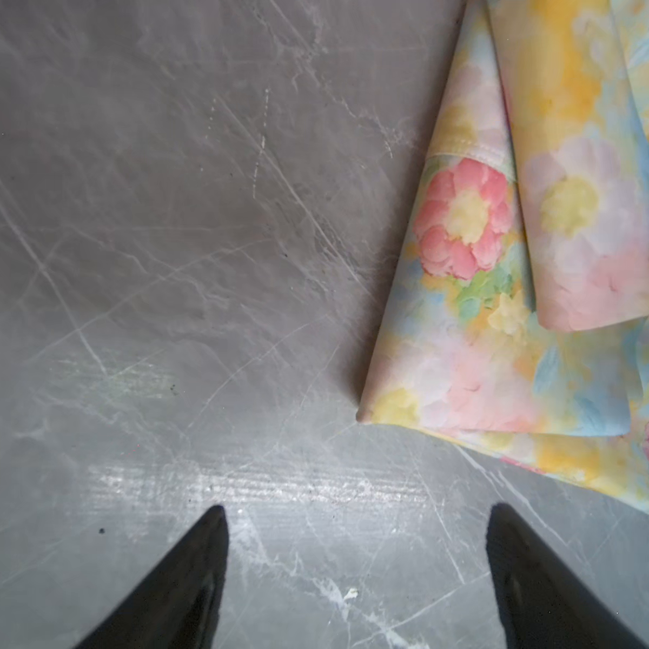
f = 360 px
1. Should the jaws be shifted right to match up with the cloth at (607, 158)? (yes/no)
yes
2. in the cam frame, jaws up or down toward the cloth at (607, 158)
up
3. What's the approach-axis offset to the cloth at (607, 158) from the fingertips?
around 9.2cm
